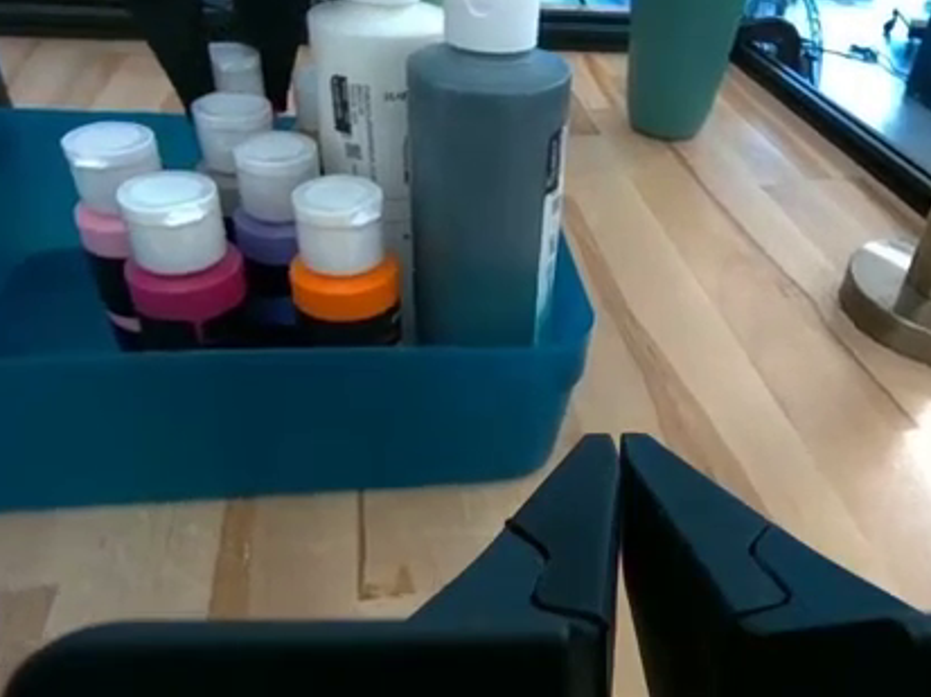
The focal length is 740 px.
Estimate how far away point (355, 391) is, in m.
0.223
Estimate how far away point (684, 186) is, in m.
0.489
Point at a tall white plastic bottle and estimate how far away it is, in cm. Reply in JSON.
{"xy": [373, 25], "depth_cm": 23.3}
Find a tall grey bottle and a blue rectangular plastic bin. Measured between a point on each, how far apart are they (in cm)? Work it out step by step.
Tall grey bottle: at (488, 84), depth ≈ 20.4 cm
Blue rectangular plastic bin: at (7, 418), depth ≈ 20.8 cm
Offset in the image plane ≈ 16.7 cm
Depth offset = 20.8 − 20.4 = 0.4 cm
Total distance = √(offset in the image plane² + depth offset²) = √(16.7² + 0.4²) = 16.7 cm
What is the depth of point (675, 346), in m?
0.345
